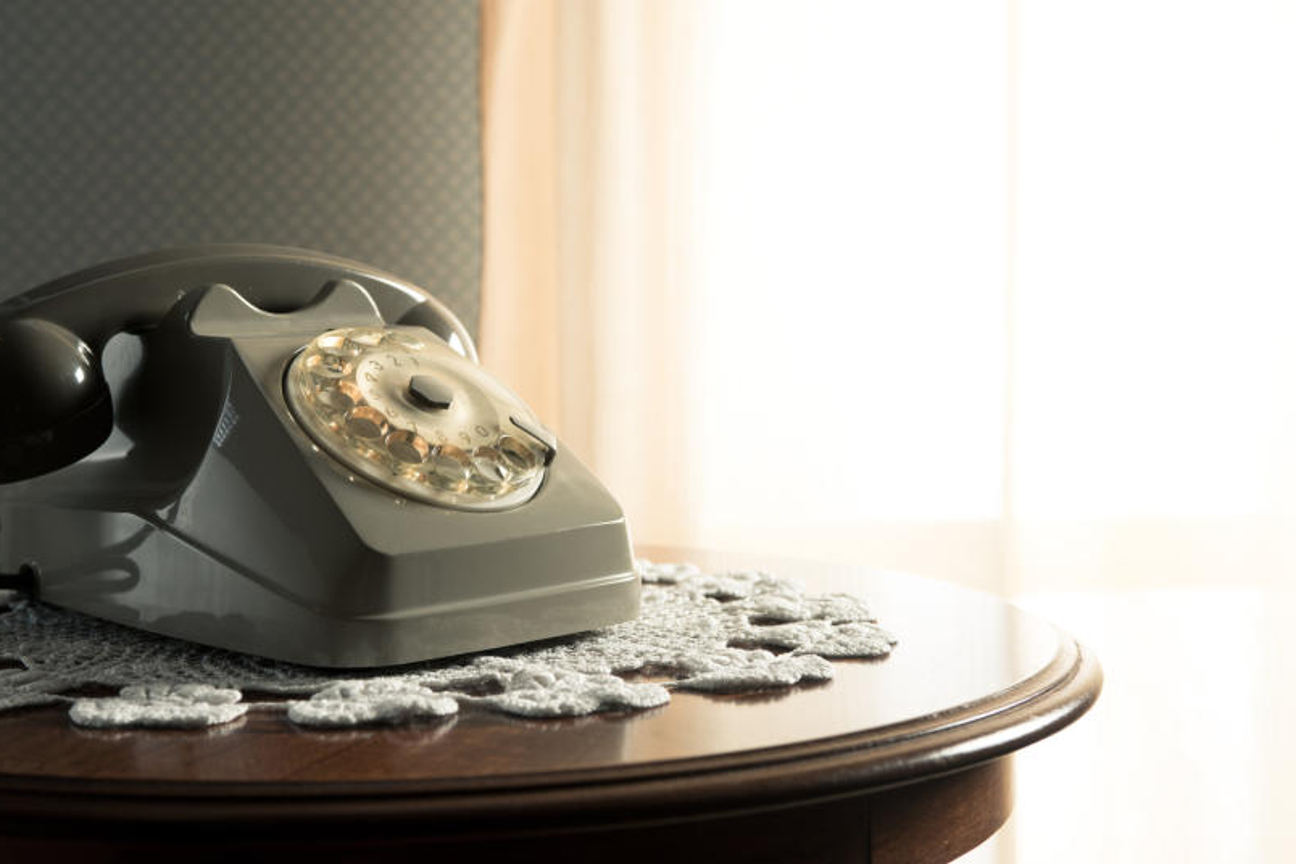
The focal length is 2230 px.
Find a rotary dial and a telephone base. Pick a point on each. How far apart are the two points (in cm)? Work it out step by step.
Rotary dial: pixel (418, 416), depth: about 65.8 cm
Telephone base: pixel (318, 629), depth: about 58.8 cm
Gap in the image plane: about 5.9 cm
Depth gap = 65.8 - 58.8 = 7.0 cm
Distance = sqrt(gap in the image plane^2 + depth gap^2) = sqrt(5.9^2 + 7.0^2) = 9.2 cm
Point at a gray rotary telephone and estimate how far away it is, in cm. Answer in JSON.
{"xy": [276, 463], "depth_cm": 61.6}
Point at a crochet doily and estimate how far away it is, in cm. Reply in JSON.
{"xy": [237, 684], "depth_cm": 59.1}
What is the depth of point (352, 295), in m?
0.720
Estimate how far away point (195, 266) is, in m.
0.686
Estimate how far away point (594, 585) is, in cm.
63.4
